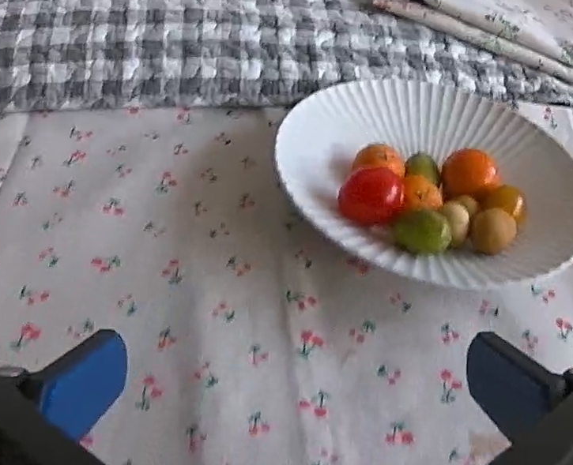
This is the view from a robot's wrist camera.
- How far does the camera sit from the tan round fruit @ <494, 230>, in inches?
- I'd estimate 13.0 in.
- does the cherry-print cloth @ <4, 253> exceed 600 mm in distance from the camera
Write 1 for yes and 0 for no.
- 0
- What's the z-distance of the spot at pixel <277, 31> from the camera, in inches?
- Somewhere near 18.5 in.
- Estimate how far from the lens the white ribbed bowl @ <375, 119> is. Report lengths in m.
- Its depth is about 0.428 m.
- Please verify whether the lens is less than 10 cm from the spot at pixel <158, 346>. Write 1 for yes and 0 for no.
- 0
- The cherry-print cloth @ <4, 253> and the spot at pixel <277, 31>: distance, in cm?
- Roughly 28.2 cm.
